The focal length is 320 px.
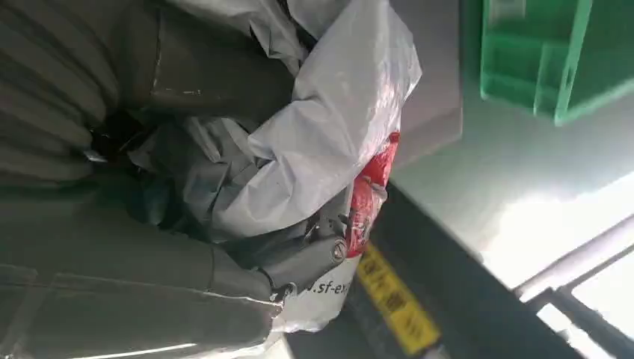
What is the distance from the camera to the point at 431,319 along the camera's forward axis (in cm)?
22.3

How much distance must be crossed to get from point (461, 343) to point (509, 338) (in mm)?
30

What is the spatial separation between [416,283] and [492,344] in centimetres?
6.3

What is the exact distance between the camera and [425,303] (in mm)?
234

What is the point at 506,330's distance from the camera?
0.207 meters

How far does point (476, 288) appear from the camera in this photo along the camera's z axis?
0.768 ft

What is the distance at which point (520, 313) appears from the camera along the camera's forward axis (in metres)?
0.214

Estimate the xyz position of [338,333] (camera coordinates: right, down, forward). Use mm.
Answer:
(15, 110, 234)

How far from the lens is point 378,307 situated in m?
0.241

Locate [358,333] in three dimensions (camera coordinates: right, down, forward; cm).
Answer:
(2.9, 10.8, 22.9)

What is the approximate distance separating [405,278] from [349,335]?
0.203 ft

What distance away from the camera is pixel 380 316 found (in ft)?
0.770

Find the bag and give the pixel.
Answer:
(330, 143)

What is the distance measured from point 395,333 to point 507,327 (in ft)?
0.234

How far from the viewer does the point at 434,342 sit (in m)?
0.212
